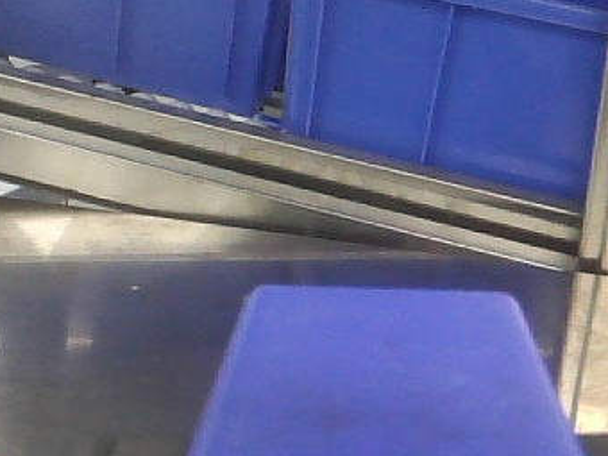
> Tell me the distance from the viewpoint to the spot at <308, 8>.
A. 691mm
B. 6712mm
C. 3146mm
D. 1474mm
A
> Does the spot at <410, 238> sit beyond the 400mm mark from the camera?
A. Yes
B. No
A
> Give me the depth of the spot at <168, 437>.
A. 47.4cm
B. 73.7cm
A
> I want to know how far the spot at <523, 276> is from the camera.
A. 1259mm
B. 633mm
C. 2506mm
B
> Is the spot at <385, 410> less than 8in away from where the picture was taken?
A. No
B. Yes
B
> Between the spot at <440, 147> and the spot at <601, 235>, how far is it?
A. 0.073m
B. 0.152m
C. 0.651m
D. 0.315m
B
